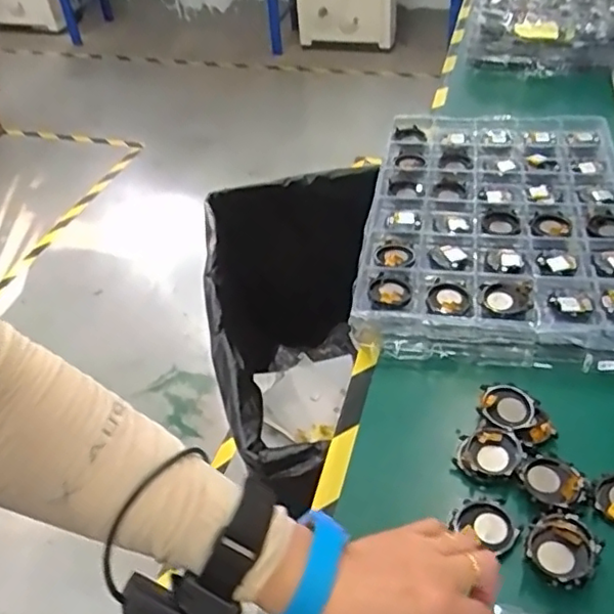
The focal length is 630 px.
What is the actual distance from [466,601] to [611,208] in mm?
518

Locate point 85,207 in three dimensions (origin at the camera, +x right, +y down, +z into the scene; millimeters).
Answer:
(-791, -358, 2317)

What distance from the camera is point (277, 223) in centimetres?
135.7

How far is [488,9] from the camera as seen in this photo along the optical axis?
112.8cm

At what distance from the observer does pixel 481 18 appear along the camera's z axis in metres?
1.132

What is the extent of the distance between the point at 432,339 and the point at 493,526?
0.190 meters

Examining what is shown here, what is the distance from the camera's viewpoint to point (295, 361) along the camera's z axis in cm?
133.1

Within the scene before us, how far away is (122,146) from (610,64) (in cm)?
209.9

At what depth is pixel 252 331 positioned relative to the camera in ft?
4.609

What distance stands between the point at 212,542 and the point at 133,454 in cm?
6.3

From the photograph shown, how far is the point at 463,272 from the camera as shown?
0.651m

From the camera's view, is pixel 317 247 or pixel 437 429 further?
pixel 317 247

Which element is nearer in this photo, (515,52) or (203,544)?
(203,544)

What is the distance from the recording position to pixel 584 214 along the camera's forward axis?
28.40 inches

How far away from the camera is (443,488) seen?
0.534 metres

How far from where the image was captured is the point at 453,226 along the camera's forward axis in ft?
2.406

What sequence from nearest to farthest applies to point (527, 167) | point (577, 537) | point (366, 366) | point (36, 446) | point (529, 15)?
point (36, 446) → point (577, 537) → point (366, 366) → point (527, 167) → point (529, 15)

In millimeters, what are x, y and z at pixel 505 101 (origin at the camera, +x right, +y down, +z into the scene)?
(365, -378, 1138)

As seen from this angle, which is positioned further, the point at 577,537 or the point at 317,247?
the point at 317,247

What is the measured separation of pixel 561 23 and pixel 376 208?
2.022 feet

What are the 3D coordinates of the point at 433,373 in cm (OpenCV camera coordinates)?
(12.5, 6.5, 61.2)

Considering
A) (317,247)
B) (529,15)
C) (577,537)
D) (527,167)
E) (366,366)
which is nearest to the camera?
(577,537)

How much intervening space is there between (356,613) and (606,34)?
1.057 metres
